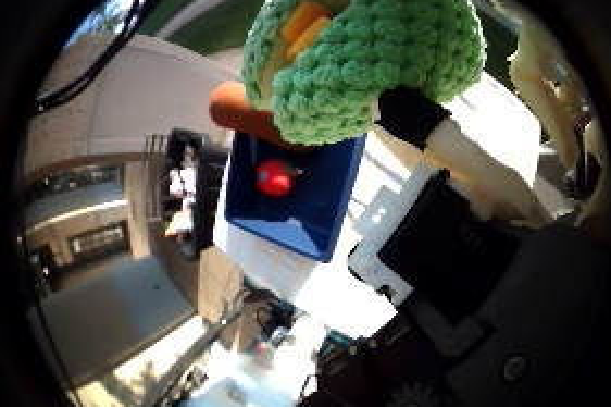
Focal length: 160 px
The estimated width of the red toy is 72 millimetres.
Relative to the camera, the blue container sits at a depth of 363 millimetres.
The straight-line distance between the red toy at (277, 179) and the blue container at (303, 214) is 103 millimetres.
The camera is separated from the red toy by 296 millimetres.
